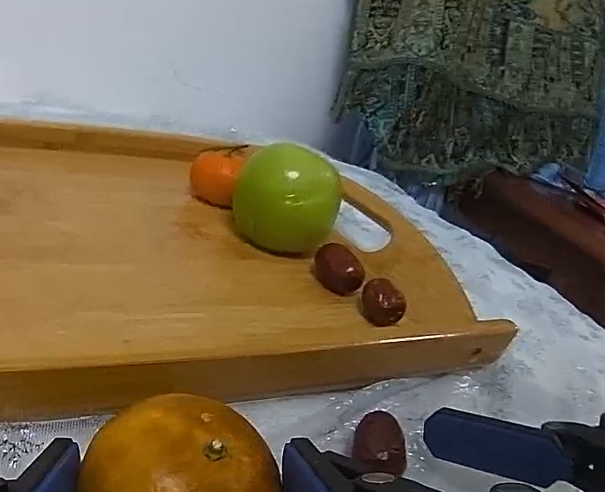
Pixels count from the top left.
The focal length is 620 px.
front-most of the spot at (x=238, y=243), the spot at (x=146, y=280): the spot at (x=146, y=280)
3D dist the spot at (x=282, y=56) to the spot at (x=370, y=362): 68 cm
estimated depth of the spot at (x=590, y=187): 116 cm
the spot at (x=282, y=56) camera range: 84 cm
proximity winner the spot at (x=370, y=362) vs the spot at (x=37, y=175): the spot at (x=370, y=362)
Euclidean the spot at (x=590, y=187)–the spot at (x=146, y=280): 112 cm
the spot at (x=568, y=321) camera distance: 47 cm
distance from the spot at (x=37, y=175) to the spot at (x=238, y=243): 13 cm
